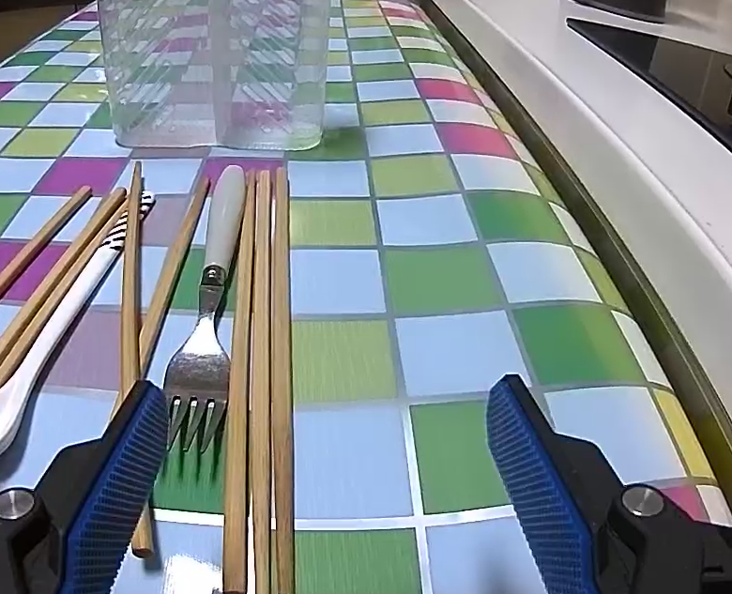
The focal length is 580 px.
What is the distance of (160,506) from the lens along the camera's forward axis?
0.546 feet

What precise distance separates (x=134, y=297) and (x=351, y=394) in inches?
3.90

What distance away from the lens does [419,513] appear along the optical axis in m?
0.174

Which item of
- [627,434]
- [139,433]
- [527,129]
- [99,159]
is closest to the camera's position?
[139,433]

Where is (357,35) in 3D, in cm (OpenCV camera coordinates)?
(-0.7, -28.2, 57.8)

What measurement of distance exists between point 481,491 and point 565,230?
17.5 cm

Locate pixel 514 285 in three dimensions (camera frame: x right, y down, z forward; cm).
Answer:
(6.9, -0.5, 26.1)

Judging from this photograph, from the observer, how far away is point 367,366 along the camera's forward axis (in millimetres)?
222

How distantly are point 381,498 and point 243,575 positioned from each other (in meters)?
0.050

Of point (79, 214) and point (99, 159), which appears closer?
point (79, 214)

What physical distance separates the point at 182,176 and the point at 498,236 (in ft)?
0.610

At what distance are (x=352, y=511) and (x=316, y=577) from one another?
25 millimetres

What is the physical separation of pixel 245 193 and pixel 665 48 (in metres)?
0.467

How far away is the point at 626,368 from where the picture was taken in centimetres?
22.3

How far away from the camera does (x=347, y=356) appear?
0.742ft

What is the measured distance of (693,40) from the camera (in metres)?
0.614

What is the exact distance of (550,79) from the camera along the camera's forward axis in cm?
36.2

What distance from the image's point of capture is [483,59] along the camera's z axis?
0.518 m

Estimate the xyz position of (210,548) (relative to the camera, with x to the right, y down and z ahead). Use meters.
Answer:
(-0.045, 0.077, 0.158)

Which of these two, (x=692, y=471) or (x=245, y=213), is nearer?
(x=692, y=471)

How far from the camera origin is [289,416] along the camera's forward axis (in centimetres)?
19.8

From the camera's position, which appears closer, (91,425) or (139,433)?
(139,433)

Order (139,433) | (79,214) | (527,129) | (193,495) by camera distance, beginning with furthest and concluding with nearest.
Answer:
(527,129)
(79,214)
(193,495)
(139,433)
